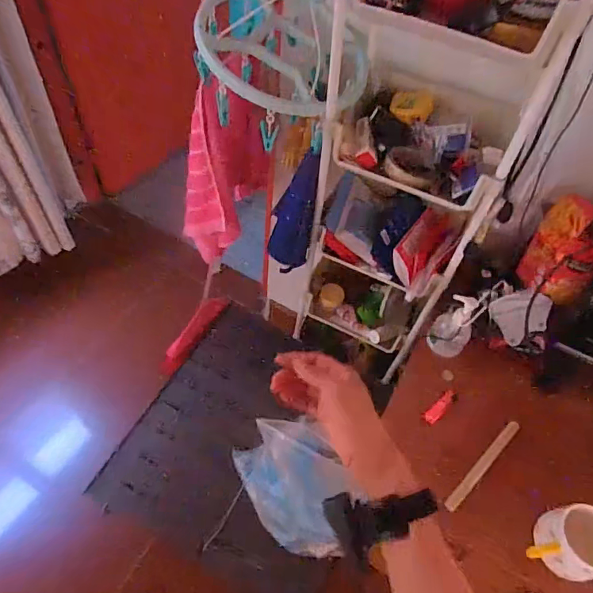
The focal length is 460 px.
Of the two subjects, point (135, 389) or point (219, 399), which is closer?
point (219, 399)

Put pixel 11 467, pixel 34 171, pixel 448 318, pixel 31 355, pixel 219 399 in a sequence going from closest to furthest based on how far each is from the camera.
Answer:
pixel 448 318 → pixel 219 399 → pixel 34 171 → pixel 31 355 → pixel 11 467

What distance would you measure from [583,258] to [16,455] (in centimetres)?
228.4

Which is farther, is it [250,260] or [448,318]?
[250,260]

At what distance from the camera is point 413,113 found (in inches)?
32.18

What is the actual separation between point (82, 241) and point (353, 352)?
4.501 feet

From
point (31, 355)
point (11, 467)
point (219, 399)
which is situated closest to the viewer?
point (219, 399)

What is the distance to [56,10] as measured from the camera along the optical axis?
163.7cm

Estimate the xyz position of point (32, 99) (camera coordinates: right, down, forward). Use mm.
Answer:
(-904, -676, 1588)

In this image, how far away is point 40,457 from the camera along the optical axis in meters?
2.11

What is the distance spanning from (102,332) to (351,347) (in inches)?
49.61

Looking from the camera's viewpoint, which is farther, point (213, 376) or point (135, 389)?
point (135, 389)

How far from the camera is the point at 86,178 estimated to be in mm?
2031

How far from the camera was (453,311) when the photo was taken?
0.84m

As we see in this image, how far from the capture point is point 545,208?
0.85 meters

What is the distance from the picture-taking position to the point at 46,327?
1.91 metres

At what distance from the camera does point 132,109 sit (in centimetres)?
200.7

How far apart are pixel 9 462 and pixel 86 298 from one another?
31.94 inches

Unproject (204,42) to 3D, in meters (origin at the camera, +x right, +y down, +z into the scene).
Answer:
(-0.147, -0.404, 0.736)

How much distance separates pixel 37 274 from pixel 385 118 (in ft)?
4.95

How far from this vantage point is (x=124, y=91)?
77.01 inches

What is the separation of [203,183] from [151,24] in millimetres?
1291

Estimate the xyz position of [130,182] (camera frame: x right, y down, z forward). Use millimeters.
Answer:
(-768, -526, 2140)
